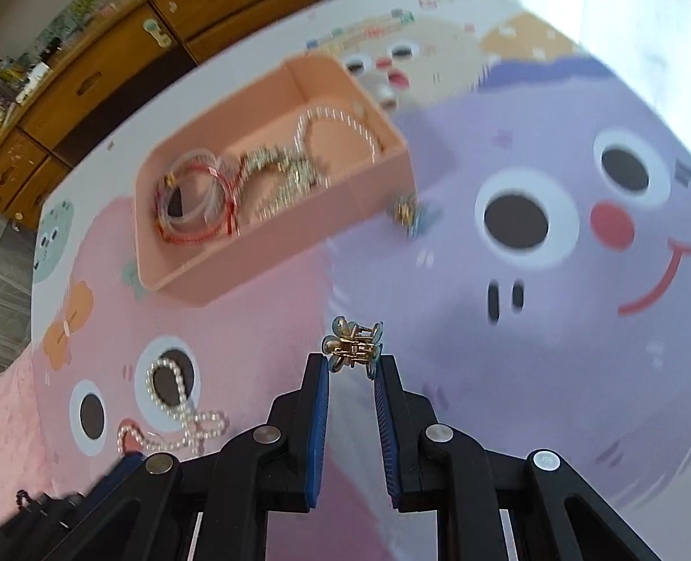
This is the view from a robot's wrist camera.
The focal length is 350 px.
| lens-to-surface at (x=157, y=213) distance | 23 centimetres. |
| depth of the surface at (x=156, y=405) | 21 centimetres. |
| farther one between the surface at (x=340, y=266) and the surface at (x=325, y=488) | The surface at (x=340, y=266). |
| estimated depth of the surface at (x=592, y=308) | 16 centimetres. |
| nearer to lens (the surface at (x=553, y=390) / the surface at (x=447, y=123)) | The surface at (x=553, y=390). |
